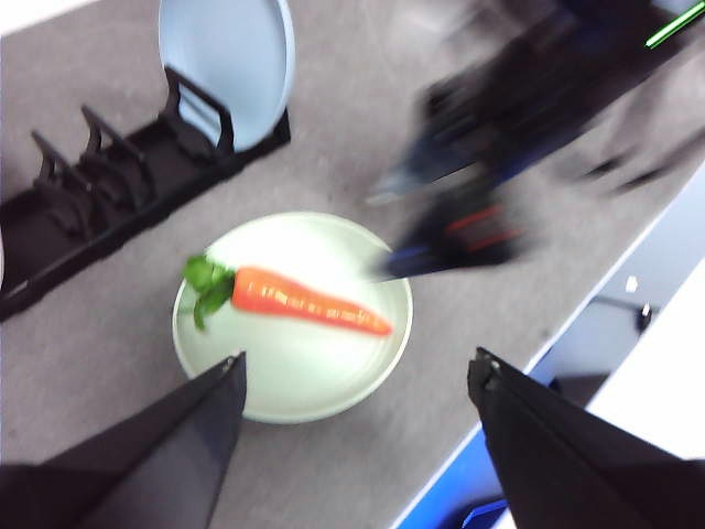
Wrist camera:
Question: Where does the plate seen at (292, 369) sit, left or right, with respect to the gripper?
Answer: left

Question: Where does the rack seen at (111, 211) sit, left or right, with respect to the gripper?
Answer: left

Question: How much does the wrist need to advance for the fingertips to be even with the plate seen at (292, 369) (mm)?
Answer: 243

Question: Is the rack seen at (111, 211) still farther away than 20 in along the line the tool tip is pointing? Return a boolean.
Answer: false

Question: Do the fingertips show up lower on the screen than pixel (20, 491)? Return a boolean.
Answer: false

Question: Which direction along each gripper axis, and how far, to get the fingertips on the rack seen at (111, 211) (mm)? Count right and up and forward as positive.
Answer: (-239, -49, 356)

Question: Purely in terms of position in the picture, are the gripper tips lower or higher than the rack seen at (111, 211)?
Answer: lower

